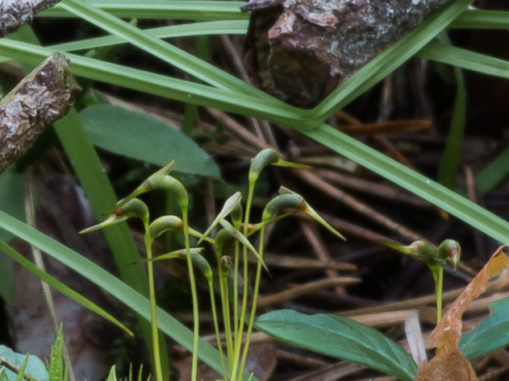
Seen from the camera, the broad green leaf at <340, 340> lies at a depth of 11.4 centimetres.
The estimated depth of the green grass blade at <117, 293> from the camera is 12.7 centimetres.
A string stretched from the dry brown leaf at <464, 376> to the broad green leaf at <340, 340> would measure 2.0 centimetres.
